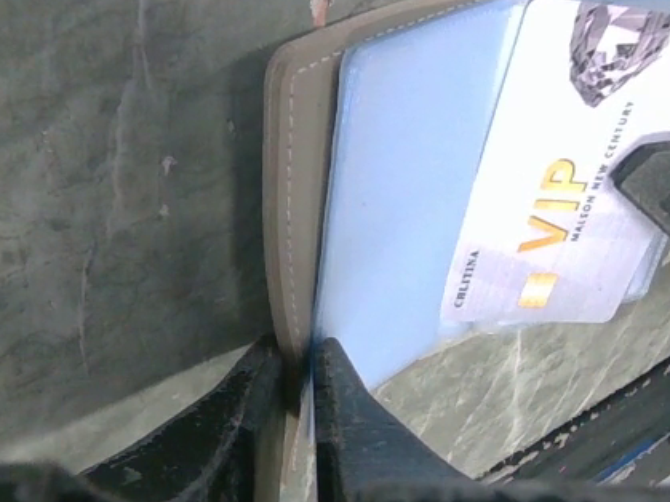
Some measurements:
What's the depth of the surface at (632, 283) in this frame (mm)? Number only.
201

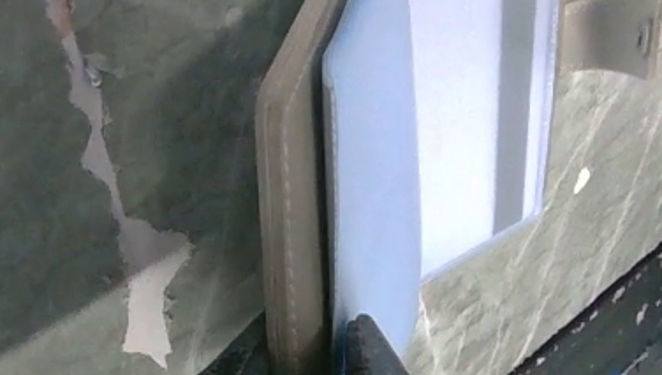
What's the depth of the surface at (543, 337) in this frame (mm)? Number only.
307

